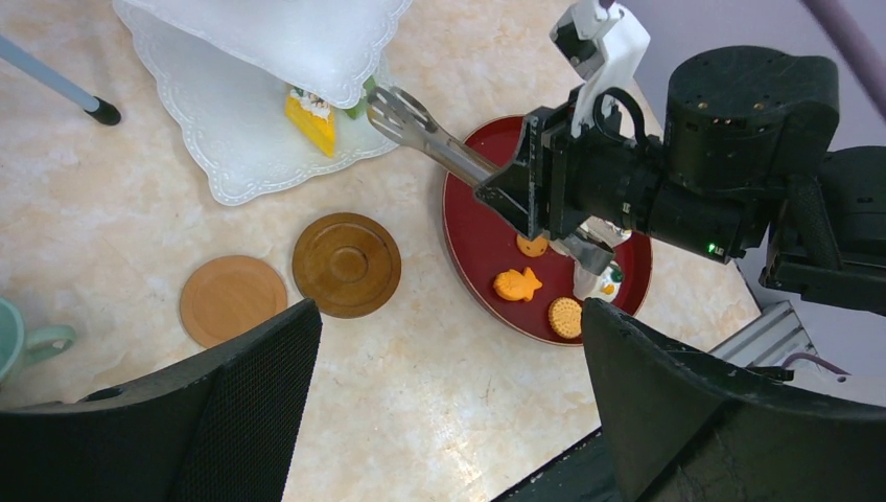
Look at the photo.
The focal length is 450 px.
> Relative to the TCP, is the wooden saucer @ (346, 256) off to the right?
nope
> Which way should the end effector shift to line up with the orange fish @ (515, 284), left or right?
right
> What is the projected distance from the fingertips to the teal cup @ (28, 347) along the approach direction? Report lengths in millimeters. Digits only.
66
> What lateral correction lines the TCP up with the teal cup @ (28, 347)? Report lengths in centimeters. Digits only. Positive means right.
-29
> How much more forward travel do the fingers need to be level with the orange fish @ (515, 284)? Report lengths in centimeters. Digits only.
22
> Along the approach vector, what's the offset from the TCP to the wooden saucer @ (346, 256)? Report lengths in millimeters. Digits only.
212
